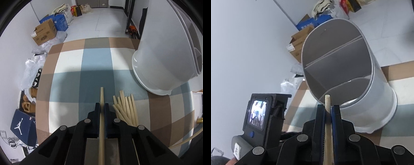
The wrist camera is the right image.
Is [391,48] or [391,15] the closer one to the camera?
[391,48]

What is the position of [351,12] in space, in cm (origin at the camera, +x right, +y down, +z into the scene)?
(51.3, -95.1, 174.2)

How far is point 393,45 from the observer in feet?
2.954

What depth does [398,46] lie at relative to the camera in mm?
867

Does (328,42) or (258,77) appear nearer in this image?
(328,42)

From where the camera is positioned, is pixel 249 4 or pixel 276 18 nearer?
pixel 249 4

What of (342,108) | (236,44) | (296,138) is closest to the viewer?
(296,138)

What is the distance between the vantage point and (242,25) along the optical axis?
101.5 cm

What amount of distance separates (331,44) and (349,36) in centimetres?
3.8

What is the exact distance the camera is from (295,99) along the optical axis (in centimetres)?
46.2

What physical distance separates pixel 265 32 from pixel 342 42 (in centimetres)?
111.5

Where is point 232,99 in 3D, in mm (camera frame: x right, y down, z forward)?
(-610, 137, 962)

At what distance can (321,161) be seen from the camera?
72 millimetres

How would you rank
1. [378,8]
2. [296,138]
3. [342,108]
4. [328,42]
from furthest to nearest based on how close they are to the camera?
[378,8], [328,42], [342,108], [296,138]

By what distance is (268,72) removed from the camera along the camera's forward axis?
3.877 feet

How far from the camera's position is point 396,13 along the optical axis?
43.80 inches

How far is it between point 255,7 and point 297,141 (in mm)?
1320

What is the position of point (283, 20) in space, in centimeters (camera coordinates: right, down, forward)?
(-29.8, -59.6, 128.8)

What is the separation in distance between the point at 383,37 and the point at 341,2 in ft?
2.914

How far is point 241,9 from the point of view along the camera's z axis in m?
0.991

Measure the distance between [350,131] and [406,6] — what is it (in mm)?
1548

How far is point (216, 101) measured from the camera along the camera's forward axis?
0.876 m

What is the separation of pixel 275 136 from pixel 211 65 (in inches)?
38.42
